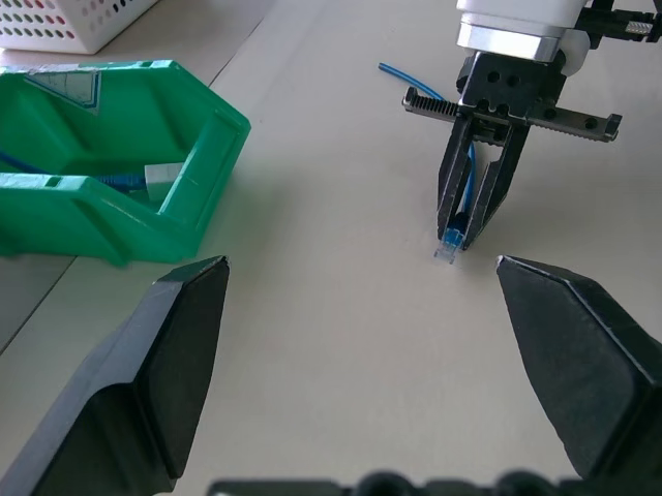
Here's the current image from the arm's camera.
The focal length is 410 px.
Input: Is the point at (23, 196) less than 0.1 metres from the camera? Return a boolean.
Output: False
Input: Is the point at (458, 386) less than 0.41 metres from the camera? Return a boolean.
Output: True
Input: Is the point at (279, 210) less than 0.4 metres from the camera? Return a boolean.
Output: True
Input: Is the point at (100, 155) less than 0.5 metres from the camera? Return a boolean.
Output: True
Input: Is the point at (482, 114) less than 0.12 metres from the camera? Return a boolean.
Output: False
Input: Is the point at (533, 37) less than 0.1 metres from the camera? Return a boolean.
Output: False
